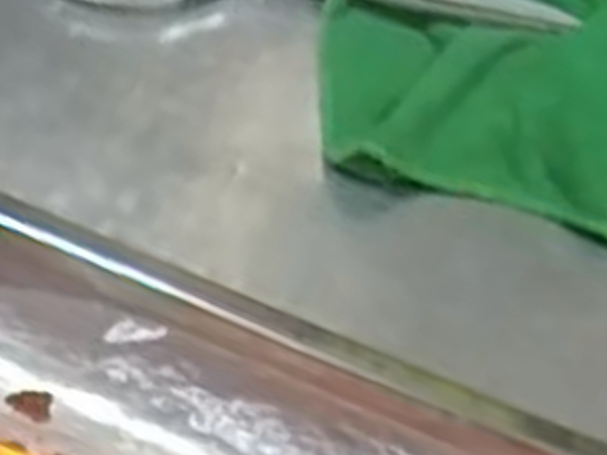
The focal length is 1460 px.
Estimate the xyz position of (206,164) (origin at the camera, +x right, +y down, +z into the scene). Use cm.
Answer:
(-3.5, -2.3, 51.7)

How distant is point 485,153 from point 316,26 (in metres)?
0.086

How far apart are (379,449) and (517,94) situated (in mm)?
162

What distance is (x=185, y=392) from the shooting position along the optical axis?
41.8cm

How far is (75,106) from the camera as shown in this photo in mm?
533

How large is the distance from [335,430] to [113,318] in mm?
76

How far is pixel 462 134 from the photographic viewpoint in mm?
519

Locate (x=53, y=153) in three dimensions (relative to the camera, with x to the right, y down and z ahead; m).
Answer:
(-0.089, -0.026, 0.514)

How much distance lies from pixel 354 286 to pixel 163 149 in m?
0.089

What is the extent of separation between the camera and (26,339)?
424 millimetres

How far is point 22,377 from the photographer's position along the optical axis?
425 millimetres

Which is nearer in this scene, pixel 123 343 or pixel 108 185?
pixel 123 343

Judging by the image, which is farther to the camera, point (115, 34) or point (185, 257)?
point (115, 34)

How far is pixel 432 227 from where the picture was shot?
513 mm

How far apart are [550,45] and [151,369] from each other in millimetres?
197

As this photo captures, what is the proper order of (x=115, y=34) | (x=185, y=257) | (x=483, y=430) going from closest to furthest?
(x=483, y=430), (x=185, y=257), (x=115, y=34)

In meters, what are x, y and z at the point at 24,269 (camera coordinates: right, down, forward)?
(-0.099, 0.015, 0.509)

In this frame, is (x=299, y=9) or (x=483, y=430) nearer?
(x=483, y=430)

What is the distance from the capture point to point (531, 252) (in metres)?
0.511

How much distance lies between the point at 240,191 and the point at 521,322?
105 millimetres

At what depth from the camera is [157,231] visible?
0.491m

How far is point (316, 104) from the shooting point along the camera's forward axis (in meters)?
0.536

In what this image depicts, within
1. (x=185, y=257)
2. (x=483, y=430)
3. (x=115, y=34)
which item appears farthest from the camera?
(x=115, y=34)
